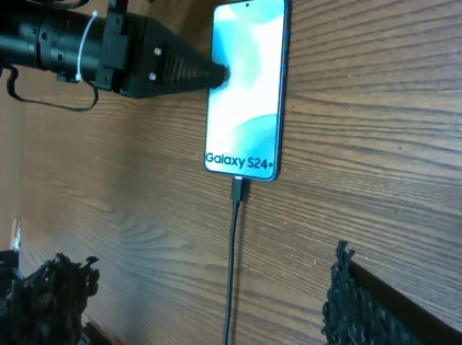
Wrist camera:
The lateral correction needed for the phone at [251, 21] is to the right.
In the pointing direction, the distance still to close between the jaws and the phone at [251, 21] is 0.26 metres.
